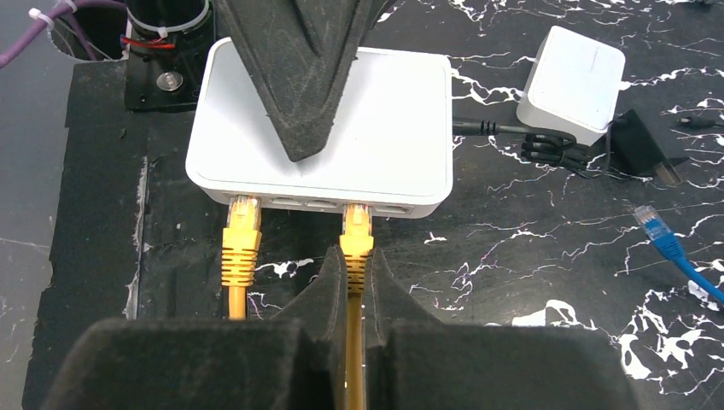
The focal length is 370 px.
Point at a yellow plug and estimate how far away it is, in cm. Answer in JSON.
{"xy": [242, 235], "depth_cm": 14.0}
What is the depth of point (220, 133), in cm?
14.3
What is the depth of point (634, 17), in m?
0.383
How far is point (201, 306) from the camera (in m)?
0.236
